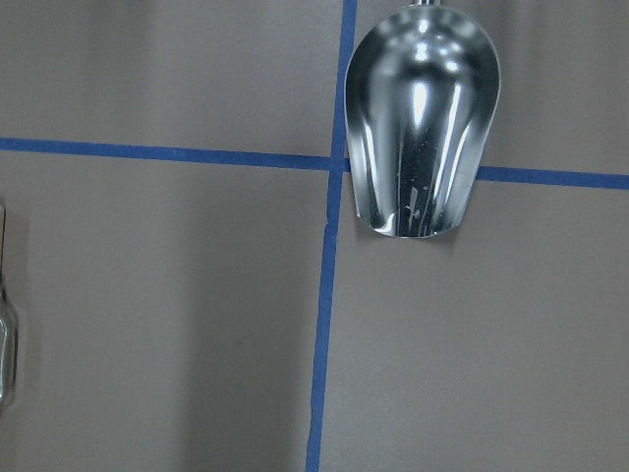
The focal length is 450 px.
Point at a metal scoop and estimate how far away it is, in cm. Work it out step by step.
Position in the image: (423, 81)
Edge pixels: (345, 98), (486, 139)
Apparent span = sqrt((486 - 345)^2 + (139 - 98)^2) = 147 px
Physical span: about 9.5 cm
Distance = focal length * physical span / apparent span = 450 * 9.5 / 147 = 29.1 cm
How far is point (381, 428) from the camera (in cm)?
33.3
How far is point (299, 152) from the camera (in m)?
0.337
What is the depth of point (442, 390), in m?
0.328
